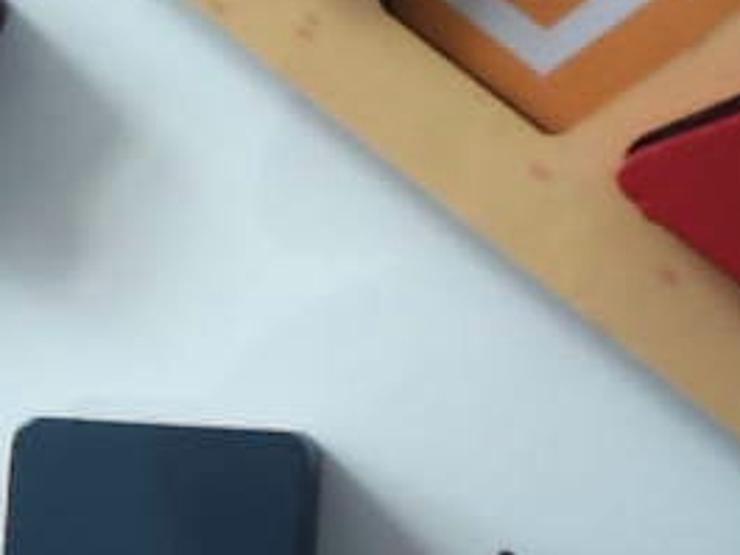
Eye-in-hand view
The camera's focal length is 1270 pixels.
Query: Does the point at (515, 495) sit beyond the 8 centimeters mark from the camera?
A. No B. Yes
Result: B
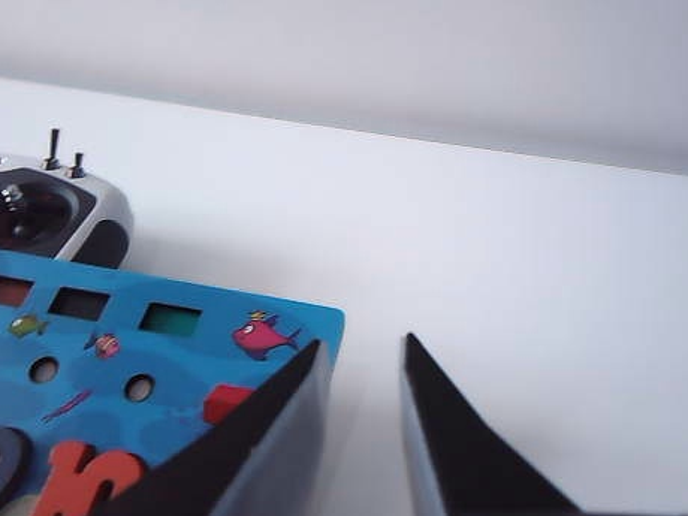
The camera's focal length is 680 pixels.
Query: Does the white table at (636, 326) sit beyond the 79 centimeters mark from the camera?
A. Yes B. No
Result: B
